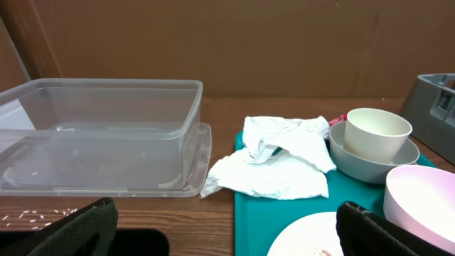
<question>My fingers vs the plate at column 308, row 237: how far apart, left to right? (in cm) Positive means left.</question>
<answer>-9</answer>
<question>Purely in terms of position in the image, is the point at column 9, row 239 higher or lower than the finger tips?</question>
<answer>lower</answer>
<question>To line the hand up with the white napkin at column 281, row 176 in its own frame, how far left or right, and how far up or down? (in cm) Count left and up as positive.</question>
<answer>-7, -13</answer>
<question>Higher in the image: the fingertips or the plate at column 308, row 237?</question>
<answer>the fingertips</answer>
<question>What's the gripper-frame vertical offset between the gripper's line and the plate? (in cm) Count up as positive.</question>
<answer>-14</answer>
